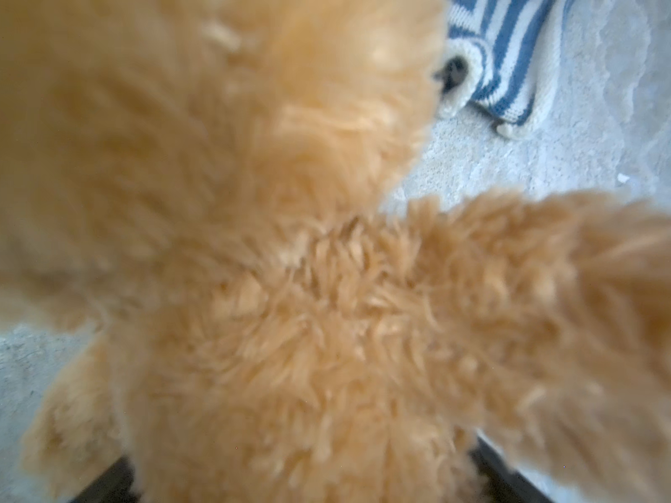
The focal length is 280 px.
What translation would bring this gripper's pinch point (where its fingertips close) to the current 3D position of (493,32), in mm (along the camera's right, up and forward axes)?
(101, 175, 91)

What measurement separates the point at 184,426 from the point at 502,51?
228mm

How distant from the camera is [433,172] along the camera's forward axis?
173mm

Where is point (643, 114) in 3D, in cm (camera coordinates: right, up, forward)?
(18.9, 7.8, 19.9)

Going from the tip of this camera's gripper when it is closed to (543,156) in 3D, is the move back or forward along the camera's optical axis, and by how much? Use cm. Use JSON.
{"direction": "forward", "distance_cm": 9.4}

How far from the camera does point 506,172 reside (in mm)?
179

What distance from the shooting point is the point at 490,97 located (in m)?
0.175

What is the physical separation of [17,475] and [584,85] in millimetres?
376

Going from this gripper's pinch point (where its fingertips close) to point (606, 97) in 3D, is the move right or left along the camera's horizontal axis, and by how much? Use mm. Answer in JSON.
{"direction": "right", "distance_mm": 177}

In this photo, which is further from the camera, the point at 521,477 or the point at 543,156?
the point at 543,156

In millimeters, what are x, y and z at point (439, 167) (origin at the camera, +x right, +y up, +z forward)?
(60, 45, 174)

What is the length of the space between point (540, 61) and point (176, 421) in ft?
0.824

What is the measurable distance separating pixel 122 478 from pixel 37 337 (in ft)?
0.410

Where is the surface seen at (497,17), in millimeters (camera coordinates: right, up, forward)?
(95, 129, 184)

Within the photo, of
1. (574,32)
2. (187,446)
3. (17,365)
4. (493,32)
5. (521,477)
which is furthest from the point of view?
(574,32)

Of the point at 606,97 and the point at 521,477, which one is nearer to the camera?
the point at 521,477

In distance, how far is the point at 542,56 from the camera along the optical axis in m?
0.193

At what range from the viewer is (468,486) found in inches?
2.79

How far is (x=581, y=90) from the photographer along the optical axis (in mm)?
197

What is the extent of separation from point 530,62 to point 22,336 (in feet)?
1.055

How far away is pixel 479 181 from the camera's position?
17.6cm

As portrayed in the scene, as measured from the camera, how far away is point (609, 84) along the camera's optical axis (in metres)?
0.200

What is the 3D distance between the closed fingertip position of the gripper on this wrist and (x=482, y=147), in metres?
0.173

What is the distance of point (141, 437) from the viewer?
0.150 ft

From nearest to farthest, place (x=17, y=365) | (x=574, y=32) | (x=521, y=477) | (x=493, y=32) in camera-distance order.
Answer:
(x=521, y=477) < (x=17, y=365) < (x=493, y=32) < (x=574, y=32)

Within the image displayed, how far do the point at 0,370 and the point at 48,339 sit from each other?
27mm
